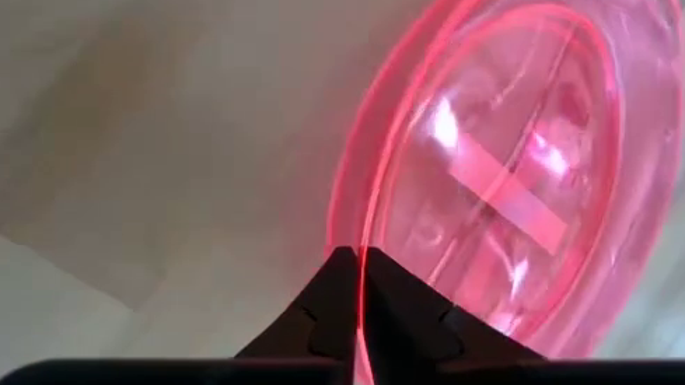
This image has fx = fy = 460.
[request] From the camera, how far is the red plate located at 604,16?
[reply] about 15.5 cm
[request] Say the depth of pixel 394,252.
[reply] about 13.8 cm
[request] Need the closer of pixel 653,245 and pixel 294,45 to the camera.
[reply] pixel 294,45
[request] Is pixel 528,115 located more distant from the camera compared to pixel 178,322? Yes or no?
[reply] yes
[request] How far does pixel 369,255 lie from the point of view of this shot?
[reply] about 10.1 cm
